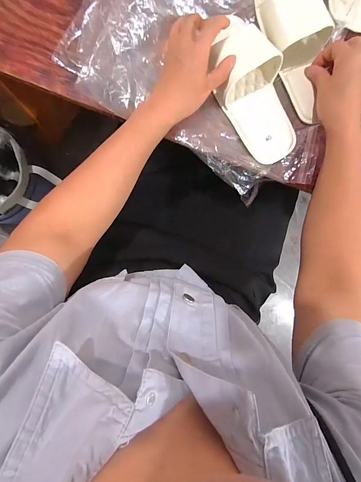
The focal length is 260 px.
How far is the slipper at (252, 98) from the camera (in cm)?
38.4
